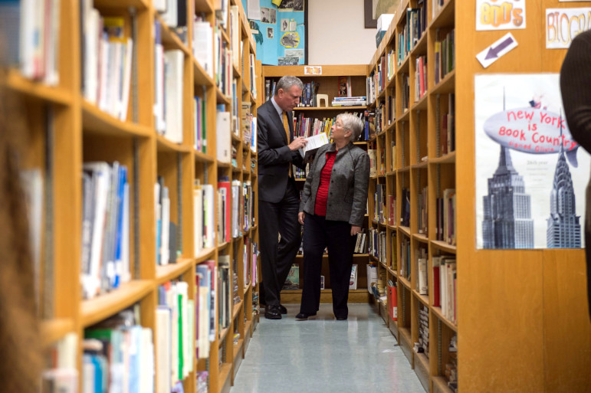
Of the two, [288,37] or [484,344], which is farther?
[288,37]

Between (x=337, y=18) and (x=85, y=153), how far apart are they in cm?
546

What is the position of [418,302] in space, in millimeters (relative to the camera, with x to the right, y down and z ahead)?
(733, 637, 3447)

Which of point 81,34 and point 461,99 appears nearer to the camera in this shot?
point 81,34

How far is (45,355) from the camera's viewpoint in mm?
720

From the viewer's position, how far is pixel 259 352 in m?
3.70

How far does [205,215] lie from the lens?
2352 millimetres

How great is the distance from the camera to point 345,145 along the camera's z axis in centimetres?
465

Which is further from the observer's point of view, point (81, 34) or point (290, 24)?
point (290, 24)

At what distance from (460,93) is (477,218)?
511 mm

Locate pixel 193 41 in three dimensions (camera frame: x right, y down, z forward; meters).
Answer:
(-0.39, -0.59, 2.20)

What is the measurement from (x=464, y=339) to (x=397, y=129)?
6.58 ft

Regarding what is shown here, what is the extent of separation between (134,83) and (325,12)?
5.34m

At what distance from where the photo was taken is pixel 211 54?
7.79 feet

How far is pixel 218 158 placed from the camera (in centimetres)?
263

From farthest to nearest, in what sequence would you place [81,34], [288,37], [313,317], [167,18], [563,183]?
[288,37], [313,317], [563,183], [167,18], [81,34]

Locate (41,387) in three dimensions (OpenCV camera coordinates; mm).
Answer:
(-387, 291, 879)

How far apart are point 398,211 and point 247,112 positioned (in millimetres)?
1241

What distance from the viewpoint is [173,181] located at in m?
1.98

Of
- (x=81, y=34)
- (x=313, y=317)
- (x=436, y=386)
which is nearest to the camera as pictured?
(x=81, y=34)

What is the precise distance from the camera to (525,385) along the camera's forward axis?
88.8 inches

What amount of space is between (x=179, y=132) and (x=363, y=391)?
172 centimetres

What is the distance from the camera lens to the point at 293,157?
15.8 feet
